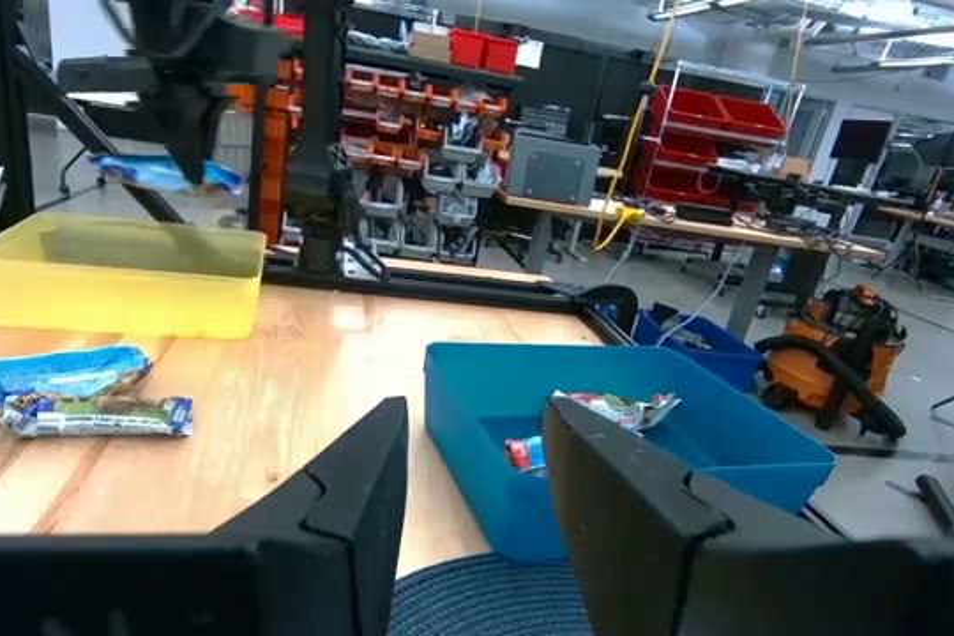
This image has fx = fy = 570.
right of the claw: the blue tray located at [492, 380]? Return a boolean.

true

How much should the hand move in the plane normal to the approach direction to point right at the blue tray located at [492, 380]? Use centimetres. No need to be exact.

right by 5 centimetres, down by 17 centimetres

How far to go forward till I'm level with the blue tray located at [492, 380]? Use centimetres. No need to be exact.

~36 centimetres

